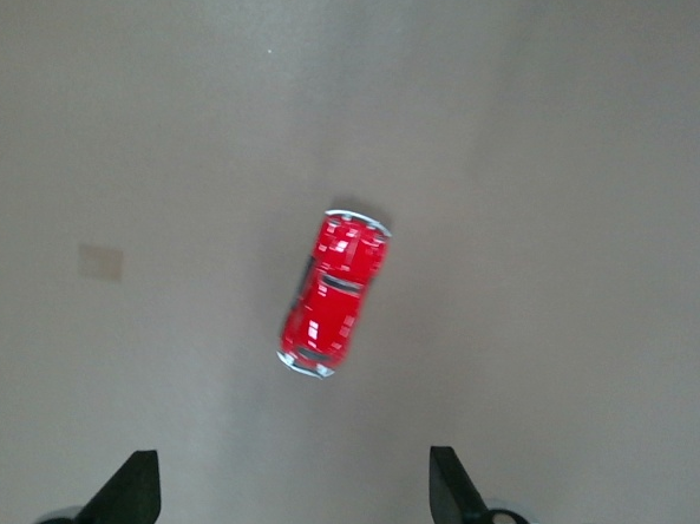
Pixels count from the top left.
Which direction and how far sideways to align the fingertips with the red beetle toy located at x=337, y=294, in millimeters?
Right: 17 millimeters.

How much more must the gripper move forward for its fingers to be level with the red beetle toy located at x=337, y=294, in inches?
About 5.0 inches.

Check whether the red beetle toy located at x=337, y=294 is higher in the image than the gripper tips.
Yes.

